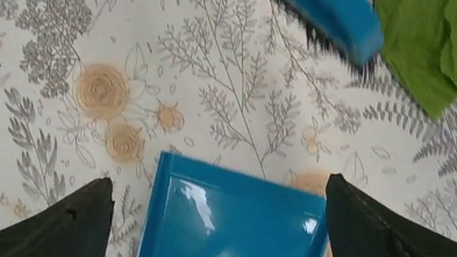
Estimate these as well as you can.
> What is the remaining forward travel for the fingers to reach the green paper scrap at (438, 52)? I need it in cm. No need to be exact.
15 cm
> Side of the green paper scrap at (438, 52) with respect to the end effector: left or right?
right
